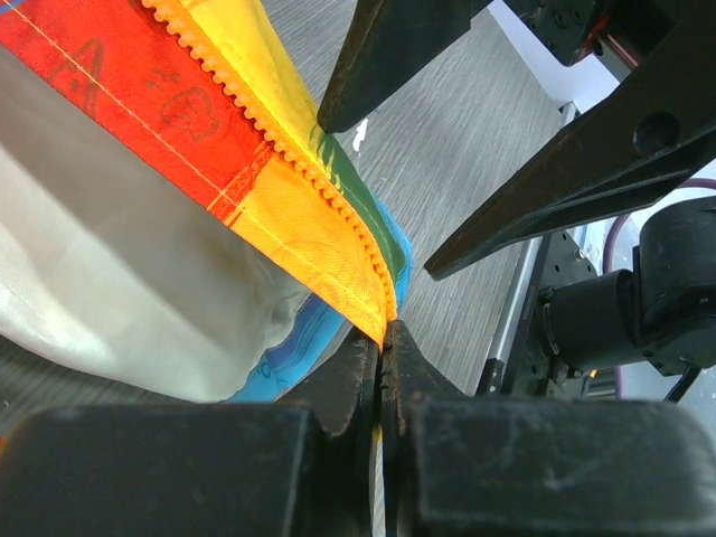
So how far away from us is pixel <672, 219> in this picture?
269 mm
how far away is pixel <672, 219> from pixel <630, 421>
290 mm
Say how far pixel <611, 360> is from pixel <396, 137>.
203 mm
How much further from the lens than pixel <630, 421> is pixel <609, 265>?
399 mm
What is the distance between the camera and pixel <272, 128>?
118 mm
